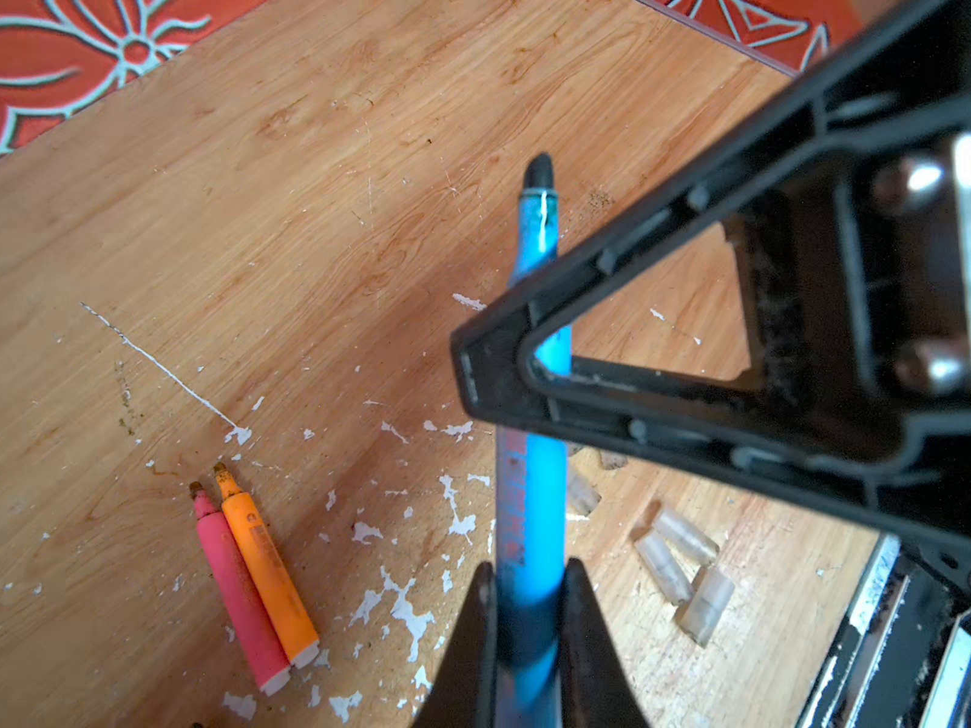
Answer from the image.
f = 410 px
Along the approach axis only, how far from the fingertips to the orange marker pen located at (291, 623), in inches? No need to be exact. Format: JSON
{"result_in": 3}
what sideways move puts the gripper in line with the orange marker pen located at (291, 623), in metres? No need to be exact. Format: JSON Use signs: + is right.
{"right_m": -0.12}
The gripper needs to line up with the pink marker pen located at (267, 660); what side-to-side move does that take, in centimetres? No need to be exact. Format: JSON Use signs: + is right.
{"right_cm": -13}
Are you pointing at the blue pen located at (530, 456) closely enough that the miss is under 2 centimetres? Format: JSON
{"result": false}
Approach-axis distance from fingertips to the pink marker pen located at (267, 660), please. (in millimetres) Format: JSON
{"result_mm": 65}
